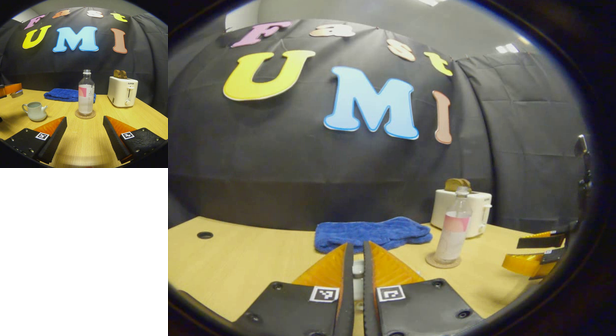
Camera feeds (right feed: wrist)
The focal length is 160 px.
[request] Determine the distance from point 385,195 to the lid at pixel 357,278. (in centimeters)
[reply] 52.5
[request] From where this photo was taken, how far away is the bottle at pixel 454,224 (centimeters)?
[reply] 31.5
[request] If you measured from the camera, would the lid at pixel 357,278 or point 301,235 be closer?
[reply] lid at pixel 357,278
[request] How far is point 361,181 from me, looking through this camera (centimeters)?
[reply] 55.1
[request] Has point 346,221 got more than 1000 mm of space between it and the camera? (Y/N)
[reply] N
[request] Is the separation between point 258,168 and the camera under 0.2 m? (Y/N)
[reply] N
